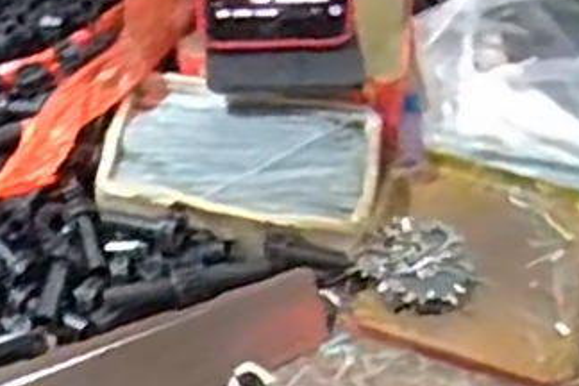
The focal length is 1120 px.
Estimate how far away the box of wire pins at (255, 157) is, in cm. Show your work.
Edges: (104, 137), (379, 174)
Physical size ≈ 13.5 cm
Apparent size = √((379 - 104)² + (174 - 137)²) = 277 px
Depth = focal length · physical size / apparent size = 1120 · 13.5 / 277 = 54.6 cm
